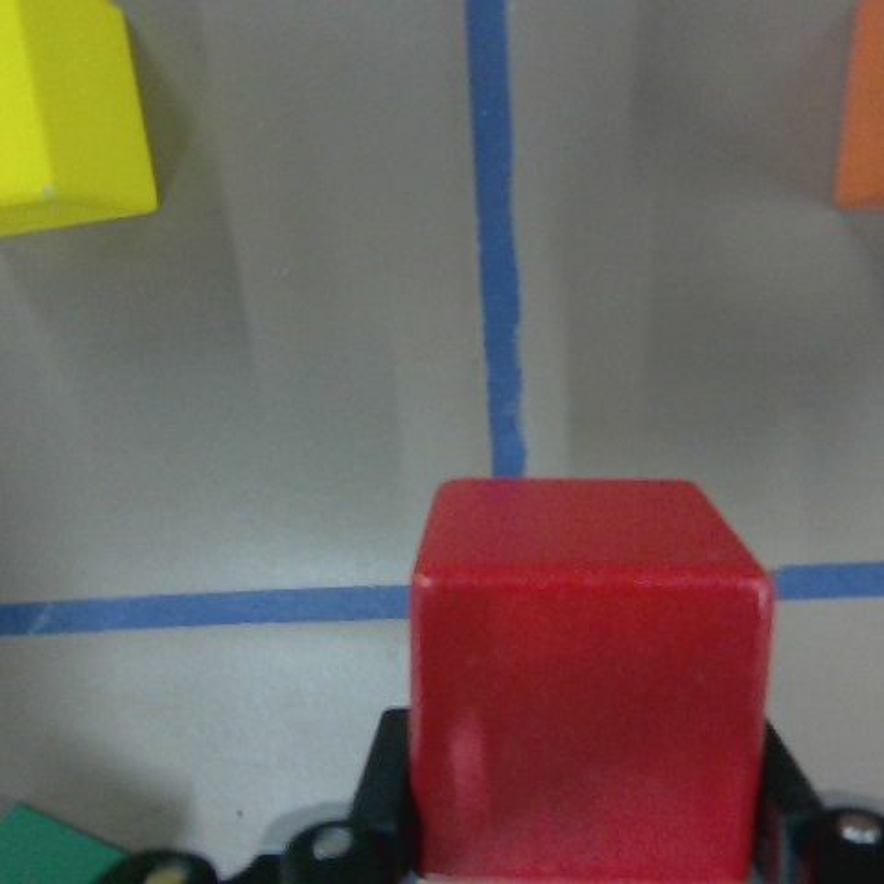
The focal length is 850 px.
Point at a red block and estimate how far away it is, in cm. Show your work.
Location: (593, 616)
Opposite edges: (413, 677), (765, 682)
Span in the image = √((765 - 413)² + (682 - 677)²) = 352 px
Physical span ≈ 4.8 cm
Distance from the camera = focal length · physical span / span in the image = 850 · 4.8 / 352 = 11.6 cm
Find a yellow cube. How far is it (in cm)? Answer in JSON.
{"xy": [28, 127], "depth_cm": 16.8}
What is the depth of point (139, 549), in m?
0.238
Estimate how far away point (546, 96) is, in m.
0.206
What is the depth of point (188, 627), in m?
0.242
